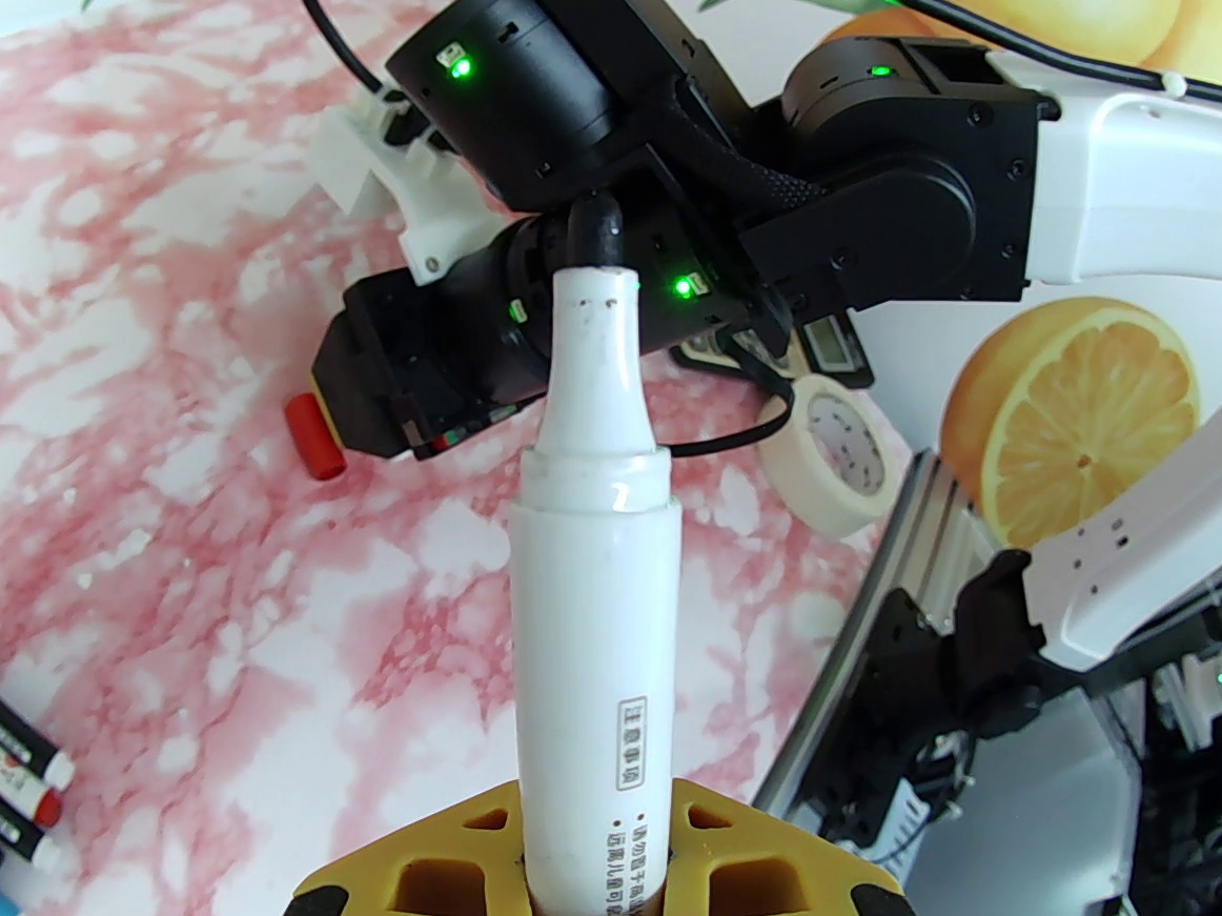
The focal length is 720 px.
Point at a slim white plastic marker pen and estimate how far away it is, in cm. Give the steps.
Position in the image: (594, 569)
Endpoints: (512, 597), (678, 597)
Span in pixels = 678 - 512 = 166 px
Real span ≈ 1.4 cm
Depth = focal length · real span / span in pixels = 720 · 1.4 / 166 = 6.1 cm
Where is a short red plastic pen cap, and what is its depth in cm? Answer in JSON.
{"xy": [313, 436], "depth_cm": 29.3}
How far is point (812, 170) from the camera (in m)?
0.152
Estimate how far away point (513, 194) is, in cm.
18.2
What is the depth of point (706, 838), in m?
0.072
